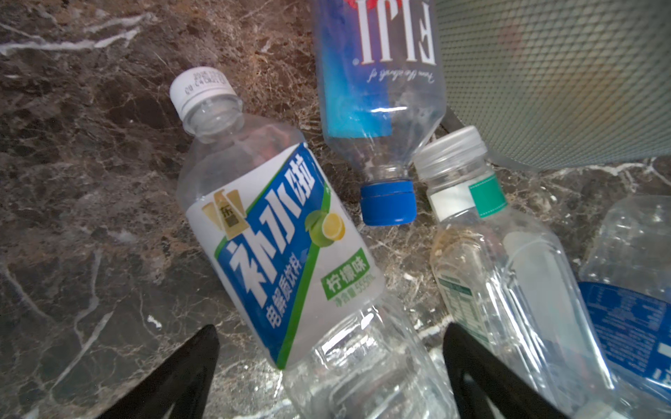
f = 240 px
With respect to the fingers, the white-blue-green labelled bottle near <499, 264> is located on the right.
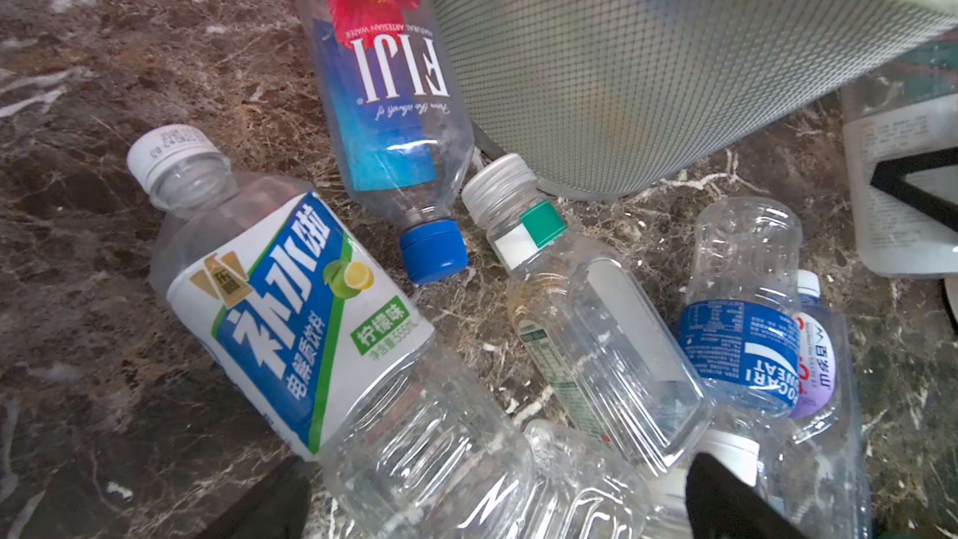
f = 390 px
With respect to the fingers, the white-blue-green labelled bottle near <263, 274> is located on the left.
